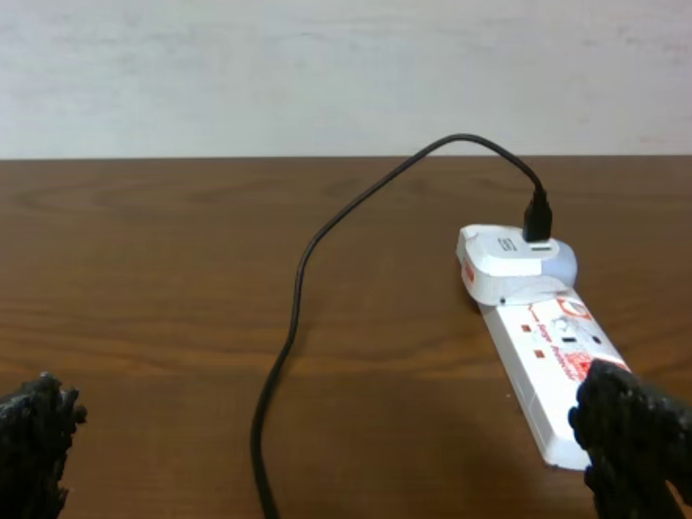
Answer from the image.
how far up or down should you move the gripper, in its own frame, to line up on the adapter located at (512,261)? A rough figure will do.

8 centimeters down

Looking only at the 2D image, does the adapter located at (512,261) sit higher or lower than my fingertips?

higher

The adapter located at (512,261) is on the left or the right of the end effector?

right

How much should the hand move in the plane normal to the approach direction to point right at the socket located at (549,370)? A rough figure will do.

13 centimeters right; 12 centimeters down

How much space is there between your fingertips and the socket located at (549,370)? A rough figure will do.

about 24 centimeters

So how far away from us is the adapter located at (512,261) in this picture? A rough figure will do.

about 33 centimeters

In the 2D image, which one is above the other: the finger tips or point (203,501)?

the finger tips

